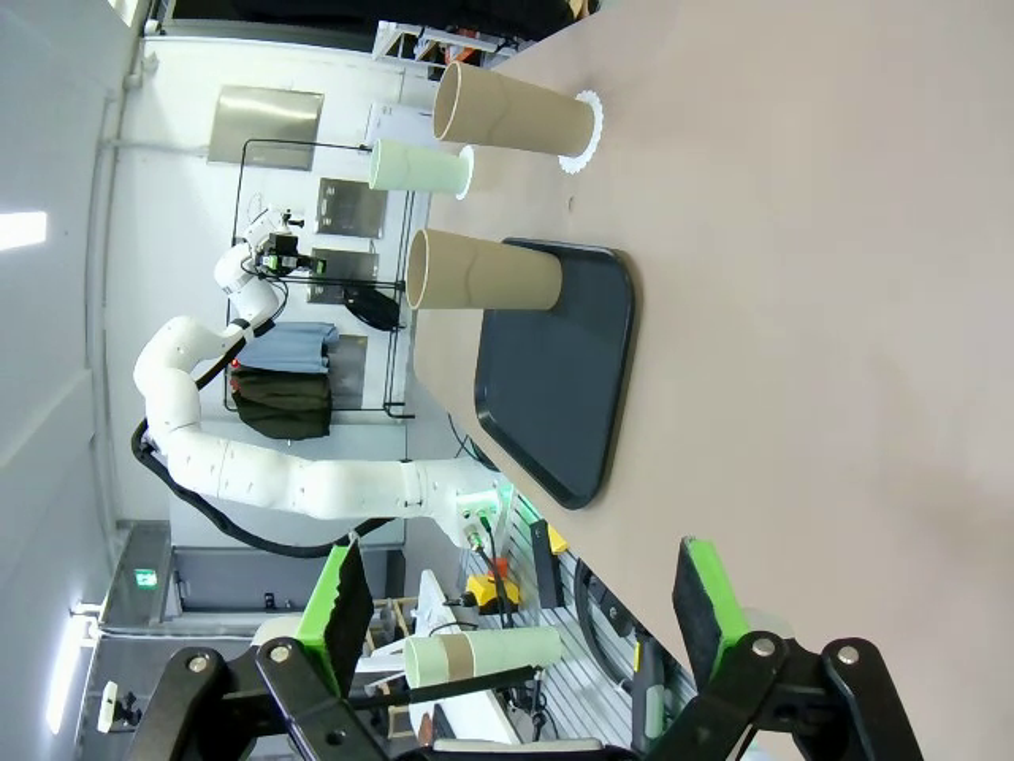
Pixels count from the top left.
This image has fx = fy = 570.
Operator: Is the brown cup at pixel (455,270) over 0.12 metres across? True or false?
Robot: false
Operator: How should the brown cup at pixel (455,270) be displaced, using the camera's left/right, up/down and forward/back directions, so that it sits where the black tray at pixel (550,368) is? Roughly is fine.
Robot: right 0.10 metres, down 0.09 metres and forward 0.09 metres
